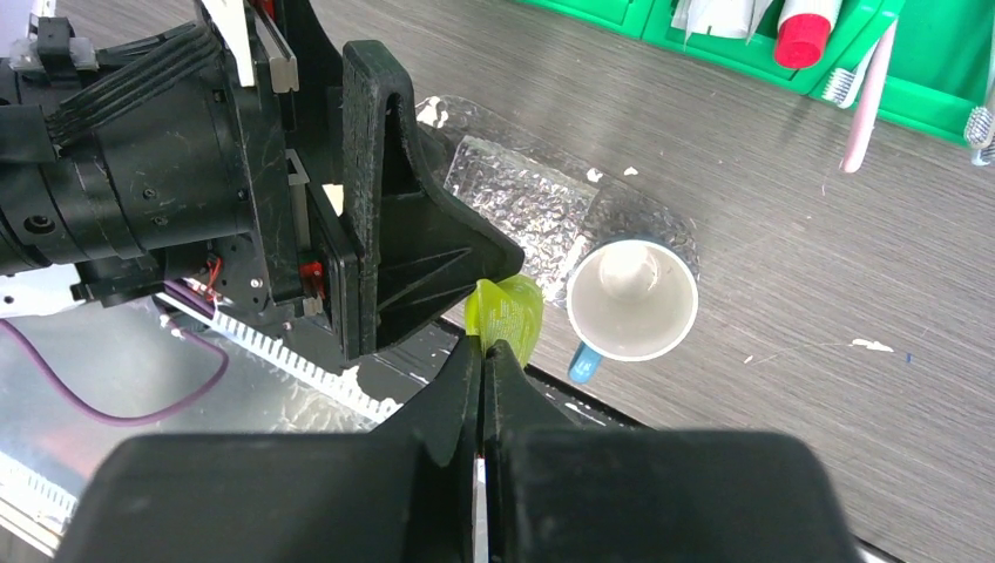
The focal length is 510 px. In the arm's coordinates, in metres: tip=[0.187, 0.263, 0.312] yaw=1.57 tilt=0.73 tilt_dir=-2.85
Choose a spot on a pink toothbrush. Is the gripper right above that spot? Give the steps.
Pink toothbrush: at (865, 116)
Going straight down, the gripper lands at: (573, 248)
Gap right in the image ≈ 0.179 m
Gap up in the image ≈ 0.093 m
Image right, in the arm's axes = (cos(yaw), sin(yaw)) = (cos(1.57), sin(1.57)) = (0.001, 1.000)
Image up, in the arm's axes = (-sin(yaw), cos(yaw)) = (-1.000, 0.001)
Move = gap right × image right + gap up × image up = 0.179 × (0.001, 1.000) + 0.093 × (-1.000, 0.001) = (-0.093, 0.179) m
Goal = tip + move = (0.187, 0.263) + (-0.093, 0.179) = (0.094, 0.442) m
Distance to move = √((-0.093)² + 0.179²) = 0.202 m
Lined up (within 0.02 m)? 0.202 ≥ 0.02, so no
